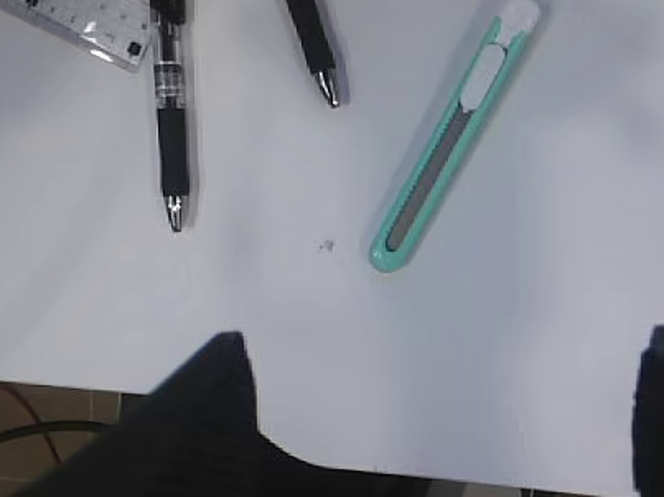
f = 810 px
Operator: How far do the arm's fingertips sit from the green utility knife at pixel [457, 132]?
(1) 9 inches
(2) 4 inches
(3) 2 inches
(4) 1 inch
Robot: 1
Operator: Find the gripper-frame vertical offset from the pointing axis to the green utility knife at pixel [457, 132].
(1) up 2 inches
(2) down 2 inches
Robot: 2
